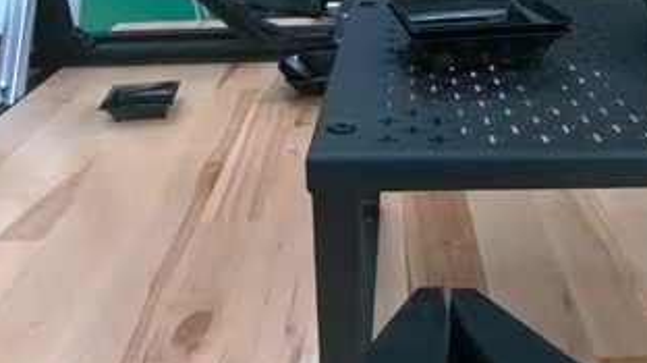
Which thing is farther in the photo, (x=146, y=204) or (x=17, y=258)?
(x=146, y=204)

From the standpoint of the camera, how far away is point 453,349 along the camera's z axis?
83 millimetres

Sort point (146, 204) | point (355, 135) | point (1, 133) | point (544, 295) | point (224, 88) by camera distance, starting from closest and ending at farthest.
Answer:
point (355, 135) → point (544, 295) → point (146, 204) → point (1, 133) → point (224, 88)

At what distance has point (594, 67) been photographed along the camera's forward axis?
0.25 metres

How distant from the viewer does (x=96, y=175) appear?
50.5cm

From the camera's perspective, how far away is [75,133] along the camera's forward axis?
0.57 meters

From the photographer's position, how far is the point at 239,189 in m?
0.47

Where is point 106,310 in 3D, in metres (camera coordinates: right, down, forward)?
(-0.112, 0.067, 0.360)

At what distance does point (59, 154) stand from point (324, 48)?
28.9cm

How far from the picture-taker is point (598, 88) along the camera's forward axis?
0.756ft

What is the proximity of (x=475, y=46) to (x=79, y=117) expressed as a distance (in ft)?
1.45

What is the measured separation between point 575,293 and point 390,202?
13.8cm

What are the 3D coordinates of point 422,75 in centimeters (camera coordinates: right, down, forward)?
(3.7, -3.9, 24.9)

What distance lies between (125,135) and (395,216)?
0.26 meters

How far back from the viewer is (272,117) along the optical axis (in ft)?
1.92

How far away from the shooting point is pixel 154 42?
73.8cm

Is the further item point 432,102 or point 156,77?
point 156,77

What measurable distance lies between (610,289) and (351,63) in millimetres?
194

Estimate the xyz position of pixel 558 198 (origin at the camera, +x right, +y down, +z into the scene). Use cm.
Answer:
(15.6, 1.1, 43.3)

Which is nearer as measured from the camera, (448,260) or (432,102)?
(432,102)

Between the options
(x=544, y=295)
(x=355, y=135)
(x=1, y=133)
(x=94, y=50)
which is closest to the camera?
(x=355, y=135)

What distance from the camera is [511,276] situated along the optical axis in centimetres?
36.1

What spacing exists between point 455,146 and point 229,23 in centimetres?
57.1
